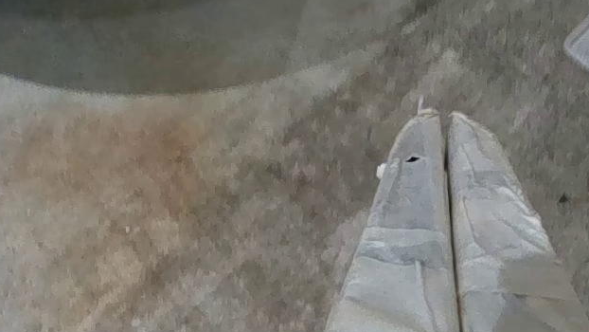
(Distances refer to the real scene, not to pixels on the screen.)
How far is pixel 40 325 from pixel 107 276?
0.083 m

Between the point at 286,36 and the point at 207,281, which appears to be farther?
the point at 286,36

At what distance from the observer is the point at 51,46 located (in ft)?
2.815

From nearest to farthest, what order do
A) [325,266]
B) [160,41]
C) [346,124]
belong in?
[325,266] < [346,124] < [160,41]

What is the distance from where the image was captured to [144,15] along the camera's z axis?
86.7cm

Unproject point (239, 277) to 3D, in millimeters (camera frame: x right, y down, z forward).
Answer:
(-60, 126, 704)

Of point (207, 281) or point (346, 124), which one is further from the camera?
point (346, 124)

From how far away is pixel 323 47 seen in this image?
82.1 cm

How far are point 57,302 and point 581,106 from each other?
2.198 feet

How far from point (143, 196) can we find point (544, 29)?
0.566 meters

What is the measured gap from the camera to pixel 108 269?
724 mm

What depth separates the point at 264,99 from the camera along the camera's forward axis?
31.34 inches

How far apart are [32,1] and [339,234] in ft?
1.766

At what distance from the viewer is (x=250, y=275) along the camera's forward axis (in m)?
0.704

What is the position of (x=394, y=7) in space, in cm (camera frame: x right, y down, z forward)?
(13.9, -22.0, 83.9)

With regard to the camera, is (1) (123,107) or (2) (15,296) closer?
(2) (15,296)

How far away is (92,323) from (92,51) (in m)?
0.357

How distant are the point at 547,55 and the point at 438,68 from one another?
0.151m

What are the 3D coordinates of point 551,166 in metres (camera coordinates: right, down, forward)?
(0.318, 0.001, 0.721)

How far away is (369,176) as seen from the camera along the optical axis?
73.6 centimetres

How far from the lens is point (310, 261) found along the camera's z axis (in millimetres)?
705

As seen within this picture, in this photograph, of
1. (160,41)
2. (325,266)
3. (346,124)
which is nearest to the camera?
(325,266)

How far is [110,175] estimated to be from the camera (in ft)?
2.532
